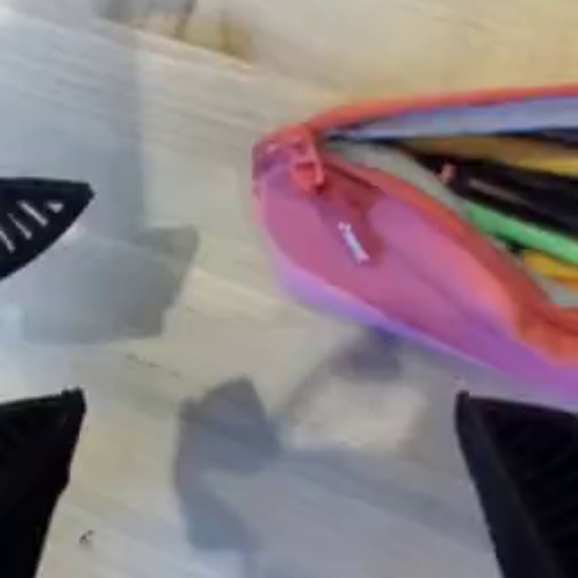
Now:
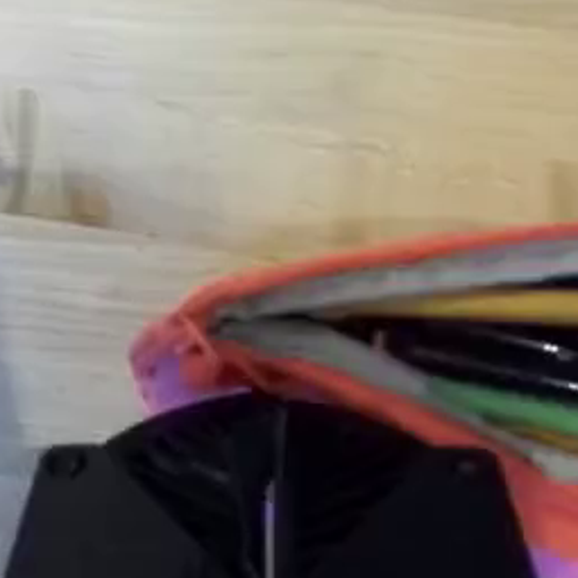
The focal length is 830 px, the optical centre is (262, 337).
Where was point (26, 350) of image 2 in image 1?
[169, 150]
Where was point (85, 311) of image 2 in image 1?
[220, 126]
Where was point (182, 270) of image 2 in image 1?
[304, 105]
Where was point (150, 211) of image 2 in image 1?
[287, 53]
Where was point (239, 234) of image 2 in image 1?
[355, 82]
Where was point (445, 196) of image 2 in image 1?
[531, 75]
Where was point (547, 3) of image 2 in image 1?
out of view
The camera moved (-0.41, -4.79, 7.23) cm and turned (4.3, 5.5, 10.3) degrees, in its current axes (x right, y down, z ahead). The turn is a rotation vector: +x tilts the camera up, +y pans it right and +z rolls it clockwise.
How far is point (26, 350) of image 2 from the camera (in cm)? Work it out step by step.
Match in image 1: (169, 150)
Lens distortion: small
Corrected for the turn = (169, 150) rotated by (-4.3, -5.5, -10.3) degrees = (63, 238)
Disparity in y = 238 - 350 = -112 px
Pixels from centre = 238 - 337 = -99 px
Depth = (focal length * move down - pixels from centre * move ahead) / disparity = (830 * (-4.79) - (-99) * 7.23) / (-112) = (-3975.7 - (-715.77)) / (-112) = -3259.93 / (-112) = 29.1 cm
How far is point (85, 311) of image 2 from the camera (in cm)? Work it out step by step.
Match in image 1: (220, 126)
Lens distortion: small
Corrected for the turn = (220, 126) rotated by (-4.3, -5.5, -10.3) degrees = (110, 207)
Disparity in y = 207 - 311 = -104 px
Pixels from centre = 207 - 337 = -130 px
Depth = (focal length * move down - pixels from centre * move ahead) / disparity = (830 * (-4.79) - (-130) * 7.23) / (-104) = (-3975.7 - (-939.9)) / (-104) = -3035.8 / (-104) = 29.2 cm
